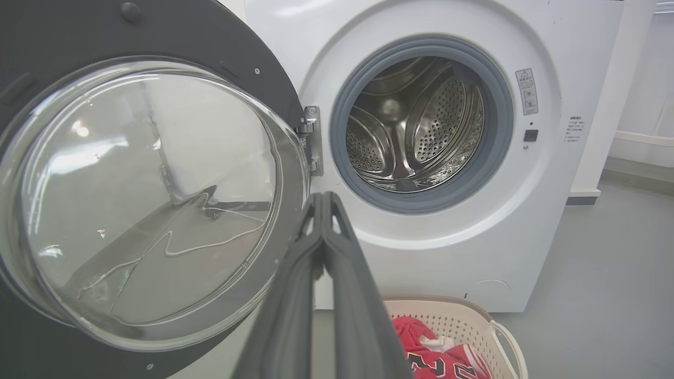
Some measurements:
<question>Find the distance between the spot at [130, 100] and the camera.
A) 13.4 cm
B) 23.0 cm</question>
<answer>B) 23.0 cm</answer>
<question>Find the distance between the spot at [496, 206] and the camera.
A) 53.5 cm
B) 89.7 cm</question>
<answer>A) 53.5 cm</answer>
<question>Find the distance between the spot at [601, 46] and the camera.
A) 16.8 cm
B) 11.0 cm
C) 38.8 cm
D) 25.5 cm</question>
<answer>C) 38.8 cm</answer>
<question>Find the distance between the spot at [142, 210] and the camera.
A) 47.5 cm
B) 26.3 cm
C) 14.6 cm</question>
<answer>B) 26.3 cm</answer>
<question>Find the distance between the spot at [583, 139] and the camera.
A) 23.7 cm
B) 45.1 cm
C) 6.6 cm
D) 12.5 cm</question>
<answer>B) 45.1 cm</answer>
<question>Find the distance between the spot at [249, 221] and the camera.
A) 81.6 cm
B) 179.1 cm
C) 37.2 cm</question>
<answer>C) 37.2 cm</answer>
